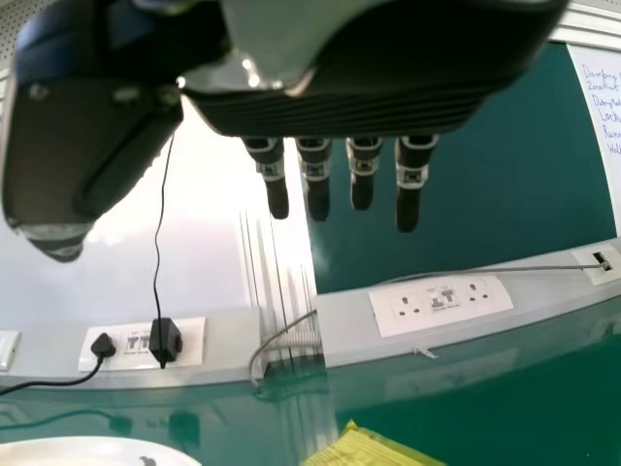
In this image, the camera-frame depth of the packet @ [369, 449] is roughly 170 millimetres.
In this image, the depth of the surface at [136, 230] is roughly 588 millimetres.
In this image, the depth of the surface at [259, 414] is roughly 404 millimetres.
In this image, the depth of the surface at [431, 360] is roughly 470 millimetres.
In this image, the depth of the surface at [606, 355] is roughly 373 millimetres.
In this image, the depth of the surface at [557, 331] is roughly 470 millimetres.
